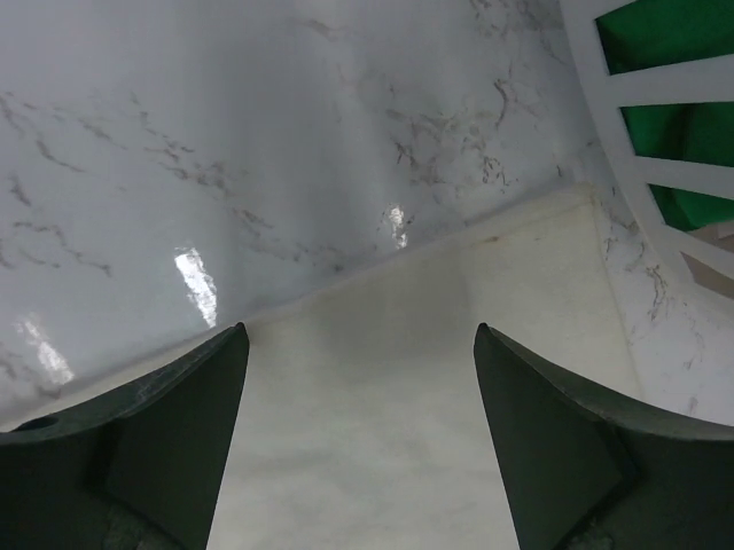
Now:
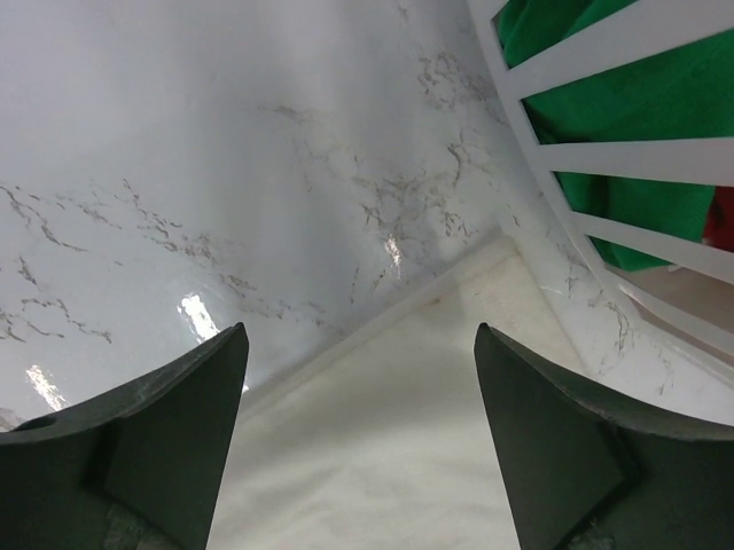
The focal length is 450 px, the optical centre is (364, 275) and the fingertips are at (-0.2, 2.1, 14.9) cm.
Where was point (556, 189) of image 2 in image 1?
[621, 130]
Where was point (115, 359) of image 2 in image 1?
[113, 294]
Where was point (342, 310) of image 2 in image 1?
[363, 257]
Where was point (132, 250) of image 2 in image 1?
[137, 175]
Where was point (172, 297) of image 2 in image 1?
[179, 231]
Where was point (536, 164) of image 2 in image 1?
[598, 102]
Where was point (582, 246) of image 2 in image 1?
[635, 200]
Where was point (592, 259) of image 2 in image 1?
[646, 214]
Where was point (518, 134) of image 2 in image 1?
[581, 67]
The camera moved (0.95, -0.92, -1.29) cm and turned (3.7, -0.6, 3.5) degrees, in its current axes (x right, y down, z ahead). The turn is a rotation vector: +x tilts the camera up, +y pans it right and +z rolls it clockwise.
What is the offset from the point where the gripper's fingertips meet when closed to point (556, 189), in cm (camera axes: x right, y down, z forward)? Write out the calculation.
In image 1: (621, 130)
Lens distortion: small
Without the rotation = (621, 130) rotated by (-3.7, 0.6, -3.5) degrees = (614, 145)
Disparity in x = 614 - 556 = 58 px
Pixels from centre = 614 - 364 = 250 px
Depth = (focal length * move right - pixels from centre * move ahead) / disparity = (450 * 0.95 - 250 * (-1.29)) / 58 = (427.5 - (-322.5)) / 58 = 750 / 58 = 12.9 cm
Right of the camera = (x - centre x) * depth / focal length = (556 - 364) * 12.9 / 450 = 5.5 cm
Down from the camera = (y - centre y) * depth / focal length = (189 - 275) * 12.9 / 450 = -2.5 cm
From the fingertips = (right, down, depth) - fingertips = (5.5, -2.5, 12.9) - (-0.2, 2.1, 14.9) = (5.7, -4.6, -2.0) cm
Would the fingertips close on that exact spot? no
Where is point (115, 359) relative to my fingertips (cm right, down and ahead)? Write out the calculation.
In image 1: (113, 294)
Lens distortion: small
Without the rotation = (113, 294) rotated by (-3.7, 0.6, -3.5) degrees = (120, 338)
Disparity in y = 338 - 359 = -21 px
Pixels from centre = 338 - 275 = 63 px
Depth = (focal length * move down - pixels from centre * move ahead) / disparity = (450 * (-0.92) - 63 * (-1.29)) / (-21) = (-414 - (-81.27)) / (-21) = -332.73 / (-21) = 15.8 cm
Right of the camera = (x - centre x) * depth / focal length = (115 - 364) * 15.8 / 450 = -8.7 cm
Down from the camera = (y - centre y) * depth / focal length = (359 - 275) * 15.8 / 450 = 2.9 cm
From the fingertips = (right, down, depth) - fingertips = (-8.7, 2.9, 15.8) - (-0.2, 2.1, 14.9) = (-8.5, 0.8, 0.9) cm
Would the fingertips close on that exact spot? no
